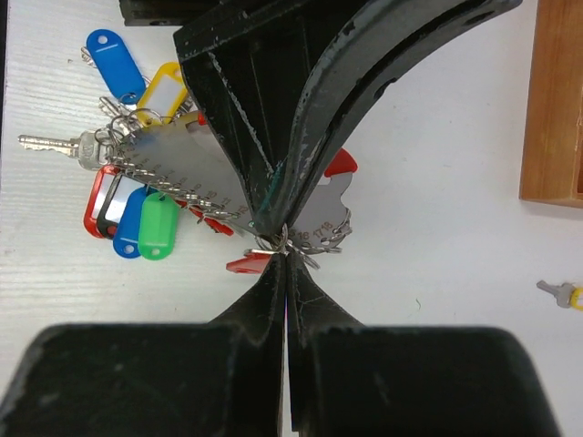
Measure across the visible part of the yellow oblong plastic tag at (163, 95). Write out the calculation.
Physical span ~ 2.2 cm
Edge pixels: (149, 86), (179, 105)
Span in the image = sqrt((179 - 149)**2 + (105 - 86)**2) = 36 px
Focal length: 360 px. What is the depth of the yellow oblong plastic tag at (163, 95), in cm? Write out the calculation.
Distance from the camera = focal length * physical span / span in the image = 360 * 2.2 / 36 = 22.0 cm
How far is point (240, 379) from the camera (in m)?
0.039
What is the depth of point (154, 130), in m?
0.222
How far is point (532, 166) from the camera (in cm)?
32.4
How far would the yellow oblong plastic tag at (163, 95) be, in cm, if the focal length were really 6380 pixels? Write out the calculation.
Distance from the camera = focal length * physical span / span in the image = 6380 * 2.2 / 36 = 389.9 cm
